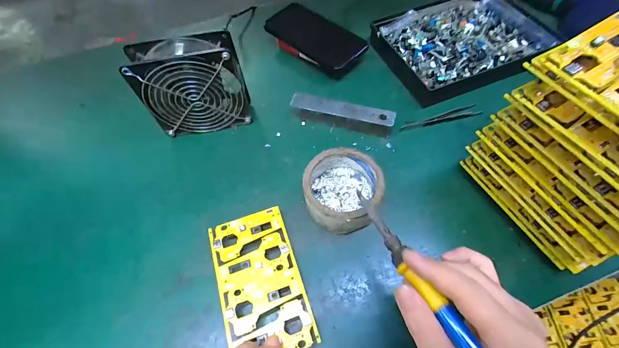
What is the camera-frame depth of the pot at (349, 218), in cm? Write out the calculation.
Edge pixels: (343, 147), (343, 233)
Physical size parallel to the image plane ≈ 9.7 cm
Apparent size = 233 − 147 = 86 px
Focal length ≈ 290 px
Depth = focal length × physical size ÷ apparent size = 290 × 9.7 ÷ 86 = 32.7 cm
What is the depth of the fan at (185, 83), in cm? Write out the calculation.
Edge pixels: (121, 76), (238, 59)
Physical size parallel to the image plane ≈ 14.9 cm
Apparent size = √((238 − 121)² + (76 − 59)²) = 118 px
Depth = focal length × physical size ÷ apparent size = 290 × 14.9 ÷ 118 = 36.6 cm
